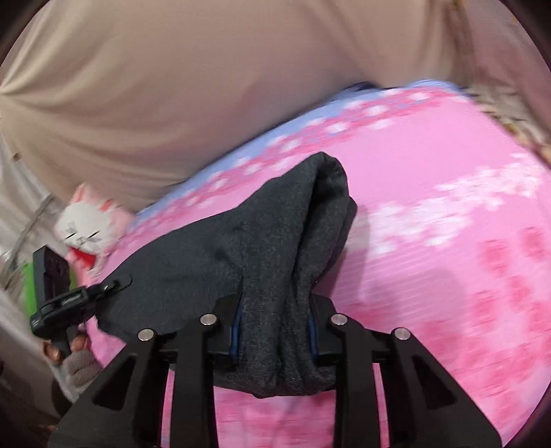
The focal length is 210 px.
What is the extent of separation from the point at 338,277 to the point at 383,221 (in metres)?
0.076

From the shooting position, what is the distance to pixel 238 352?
6.8 centimetres

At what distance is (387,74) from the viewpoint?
0.319 metres

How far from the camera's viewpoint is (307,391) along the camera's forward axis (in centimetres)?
7.1

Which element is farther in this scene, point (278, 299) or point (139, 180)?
point (139, 180)

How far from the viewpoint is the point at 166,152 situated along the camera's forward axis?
0.520m

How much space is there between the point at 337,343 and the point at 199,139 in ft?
1.812

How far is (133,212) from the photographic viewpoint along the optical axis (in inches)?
31.69

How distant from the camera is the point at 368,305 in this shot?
161mm

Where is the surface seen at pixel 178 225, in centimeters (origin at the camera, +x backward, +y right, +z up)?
(-48.2, -23.6, 0.3)

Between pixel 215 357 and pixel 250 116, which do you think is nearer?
pixel 215 357

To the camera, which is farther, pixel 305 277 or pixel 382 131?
pixel 382 131

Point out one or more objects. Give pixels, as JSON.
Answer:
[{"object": "dark grey pants", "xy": [241, 241]}]

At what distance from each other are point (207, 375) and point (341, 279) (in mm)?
162

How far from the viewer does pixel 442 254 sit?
144 millimetres

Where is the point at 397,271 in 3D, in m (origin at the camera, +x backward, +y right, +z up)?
(-0.163, 0.110, -0.040)

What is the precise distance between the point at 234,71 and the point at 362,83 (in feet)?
0.988

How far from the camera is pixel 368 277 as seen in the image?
176 mm
